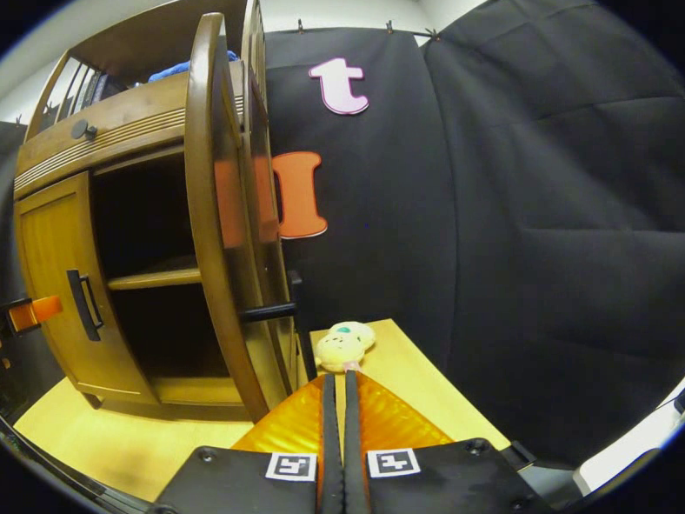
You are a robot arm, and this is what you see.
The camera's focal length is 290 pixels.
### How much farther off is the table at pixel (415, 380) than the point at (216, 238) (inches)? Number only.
20.2

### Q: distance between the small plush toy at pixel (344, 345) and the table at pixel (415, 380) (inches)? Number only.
8.9

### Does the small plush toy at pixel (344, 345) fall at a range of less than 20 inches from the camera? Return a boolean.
false

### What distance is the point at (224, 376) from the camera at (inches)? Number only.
21.3

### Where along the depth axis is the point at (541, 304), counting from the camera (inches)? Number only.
27.6

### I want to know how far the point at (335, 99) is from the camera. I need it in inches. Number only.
35.2

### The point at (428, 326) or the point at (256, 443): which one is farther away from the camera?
point at (428, 326)

